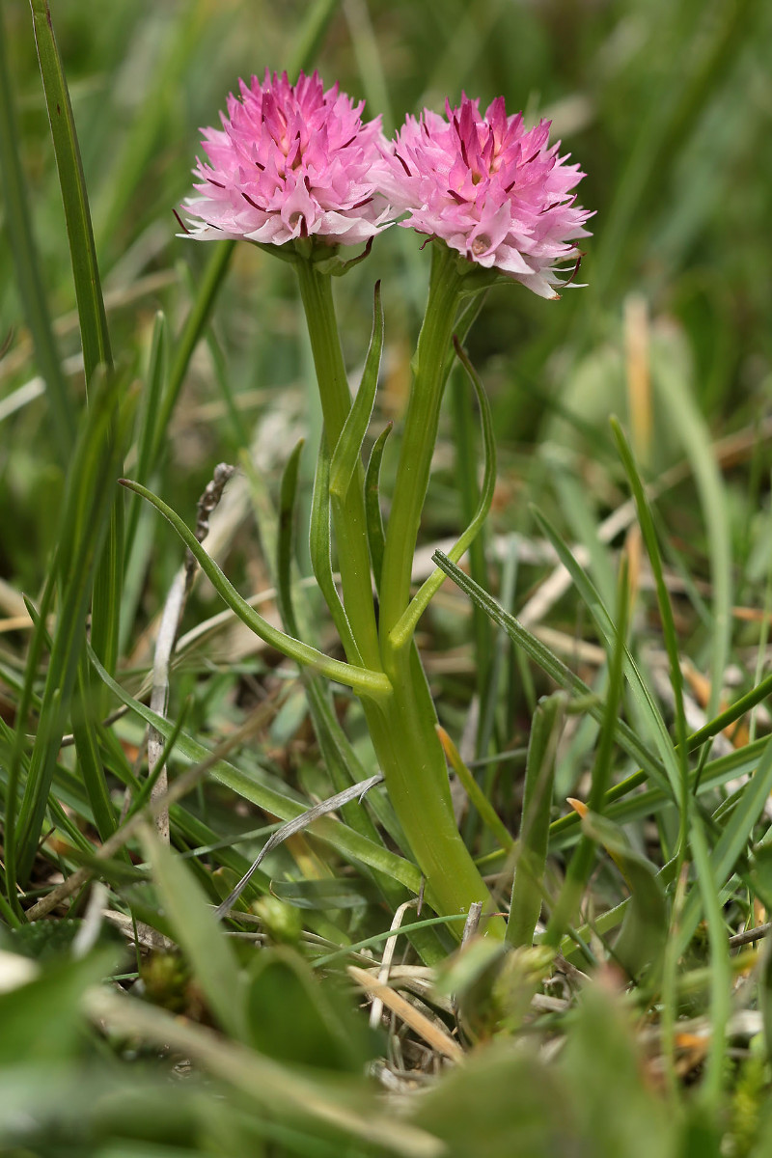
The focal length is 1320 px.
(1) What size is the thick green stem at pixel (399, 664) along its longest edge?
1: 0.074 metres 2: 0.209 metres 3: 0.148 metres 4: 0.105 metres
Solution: 1
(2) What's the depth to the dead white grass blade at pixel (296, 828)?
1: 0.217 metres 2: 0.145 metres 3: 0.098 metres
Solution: 2
